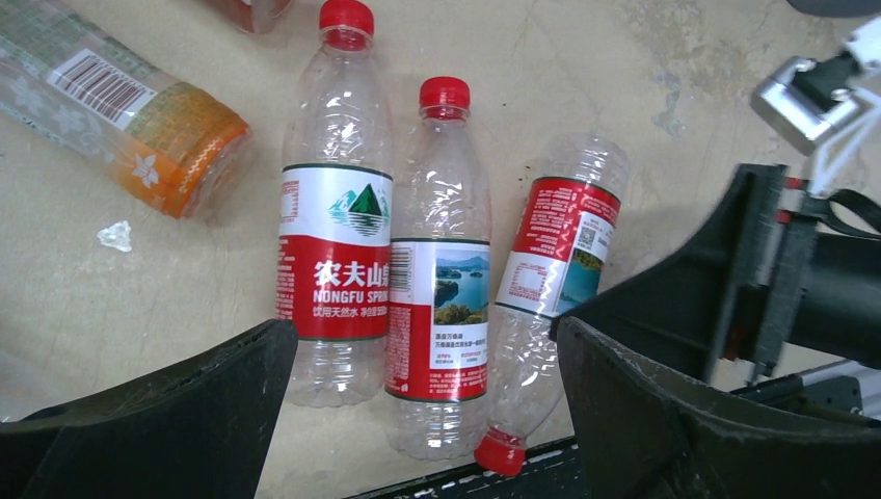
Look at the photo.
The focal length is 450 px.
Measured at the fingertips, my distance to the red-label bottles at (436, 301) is 10 centimeters.
